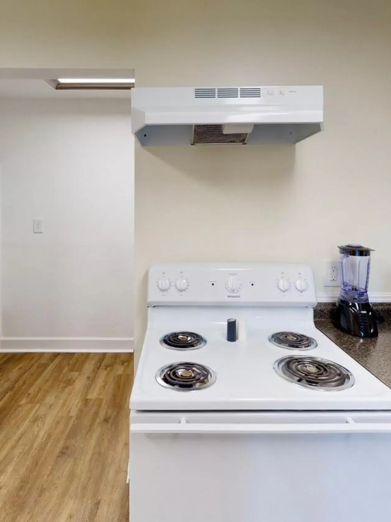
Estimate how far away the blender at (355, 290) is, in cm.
160.4
